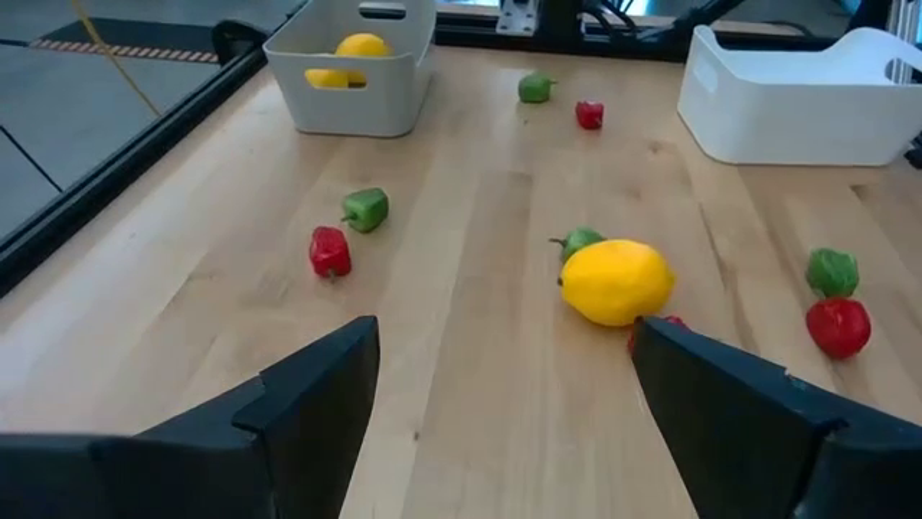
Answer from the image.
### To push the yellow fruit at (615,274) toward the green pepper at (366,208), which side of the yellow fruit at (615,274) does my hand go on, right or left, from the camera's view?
Right

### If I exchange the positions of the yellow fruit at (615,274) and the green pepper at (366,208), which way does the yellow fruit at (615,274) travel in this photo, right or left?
Left

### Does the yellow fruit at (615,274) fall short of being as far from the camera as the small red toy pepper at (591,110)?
Yes

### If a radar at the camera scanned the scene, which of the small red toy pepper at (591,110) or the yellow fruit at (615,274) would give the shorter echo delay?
The yellow fruit

